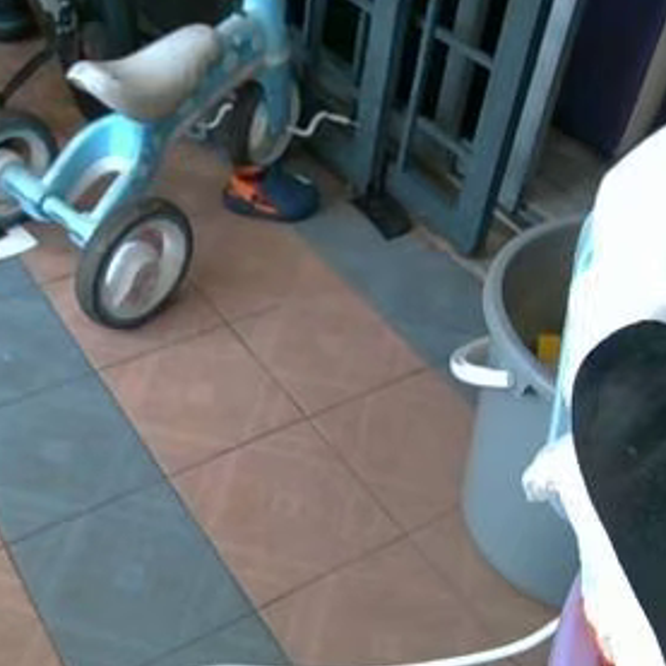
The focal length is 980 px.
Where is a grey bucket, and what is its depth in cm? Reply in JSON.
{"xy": [520, 534], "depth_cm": 94.7}
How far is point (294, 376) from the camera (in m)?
1.17
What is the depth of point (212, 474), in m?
1.07
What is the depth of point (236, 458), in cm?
108.5
